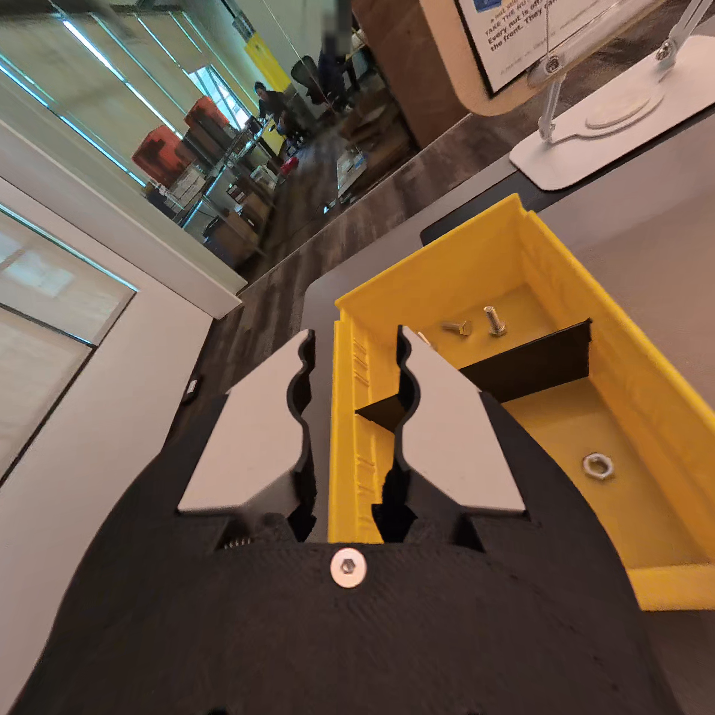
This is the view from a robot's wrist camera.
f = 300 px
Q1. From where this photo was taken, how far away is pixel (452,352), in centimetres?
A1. I'd say 35.1 centimetres.

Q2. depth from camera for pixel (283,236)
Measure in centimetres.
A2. Looks like 354.3 centimetres.

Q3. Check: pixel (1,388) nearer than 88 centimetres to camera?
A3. no

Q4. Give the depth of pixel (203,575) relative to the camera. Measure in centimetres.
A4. Depth: 4.9 centimetres.

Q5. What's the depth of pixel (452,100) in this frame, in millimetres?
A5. The camera is 2188 millimetres from pixel (452,100).

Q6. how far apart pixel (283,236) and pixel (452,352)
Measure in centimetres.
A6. approx 362.4 centimetres

